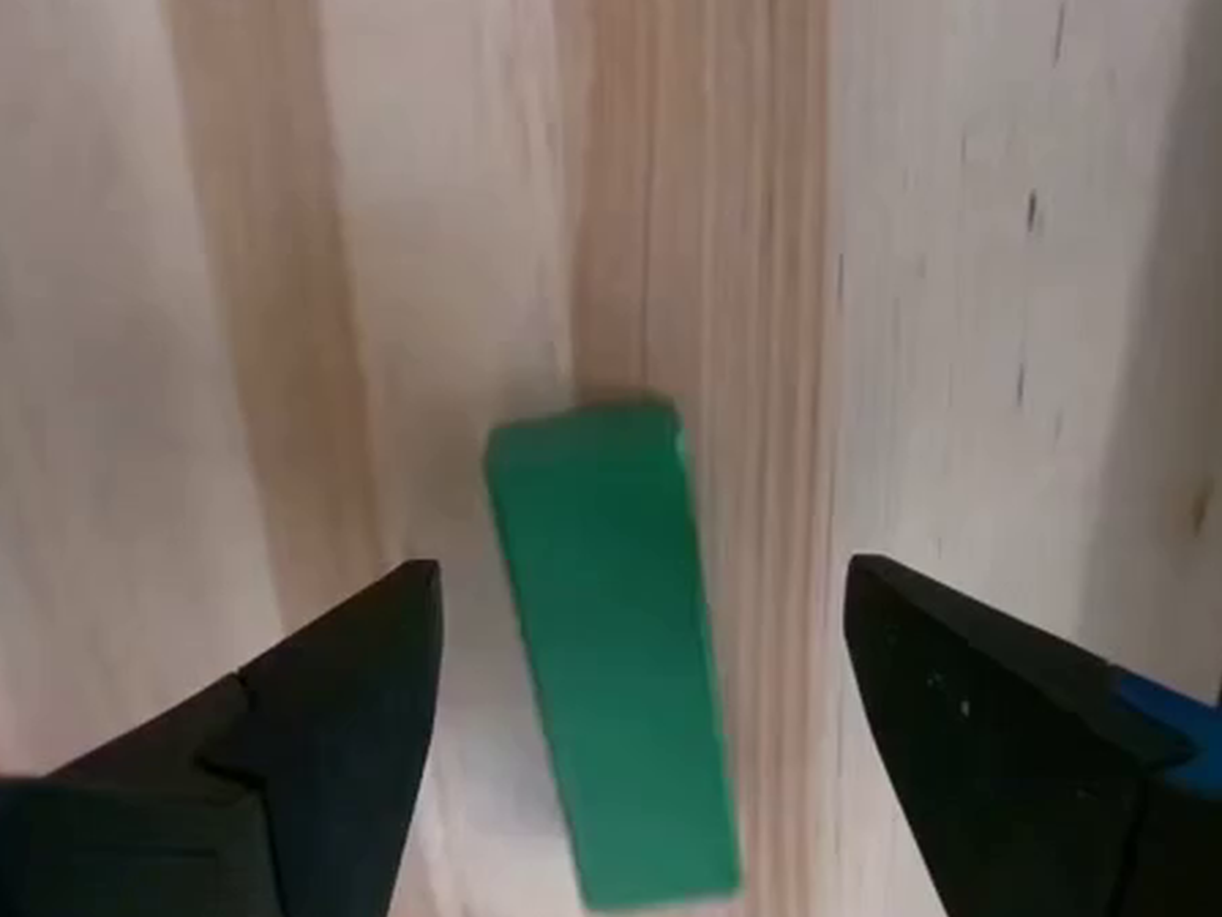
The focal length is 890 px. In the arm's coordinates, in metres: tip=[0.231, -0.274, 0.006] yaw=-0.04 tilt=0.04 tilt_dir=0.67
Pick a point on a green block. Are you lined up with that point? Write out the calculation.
Green block: at (587, 468)
Spot straight below the gripper: (653, 572)
Error right in the picture ~ -0.009 m
Error up in the picture ~ 0.015 m
Picture right, in the arm's axes = (cos(yaw), sin(yaw)) = (cos(-0.04), sin(-0.04)) = (0.999, -0.040)
Picture up, in the arm's axes = (-sin(yaw), cos(yaw)) = (0.040, 0.999)
Move = error right * picture right + error up * picture up = -0.009 * (0.999, -0.040) + 0.015 * (0.040, 0.999) = (-0.008, 0.015) m
Target = tip + move = (0.231, -0.274) + (-0.008, 0.015) = (0.223, -0.259) m
Distance to move = sqrt((-0.008)**2 + 0.015**2) = 0.017 m
Lined up (within 0.02 m)? 0.017 < 0.02, so yes
